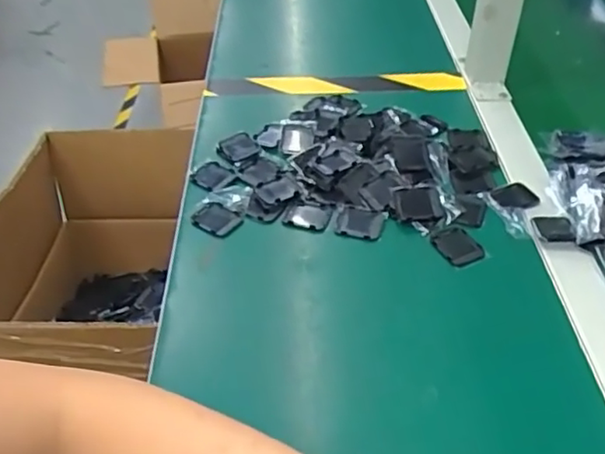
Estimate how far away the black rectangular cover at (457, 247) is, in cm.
50.6
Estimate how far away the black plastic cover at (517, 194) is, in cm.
54.8
